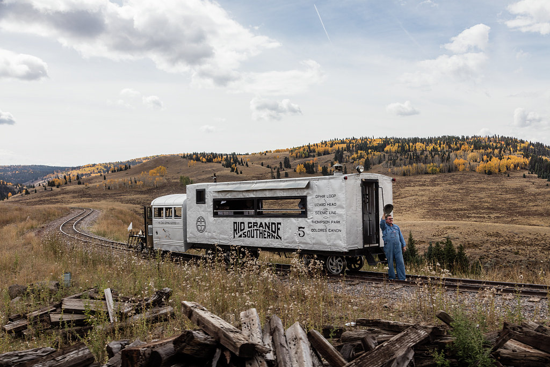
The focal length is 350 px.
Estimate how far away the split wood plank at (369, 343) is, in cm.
427.7
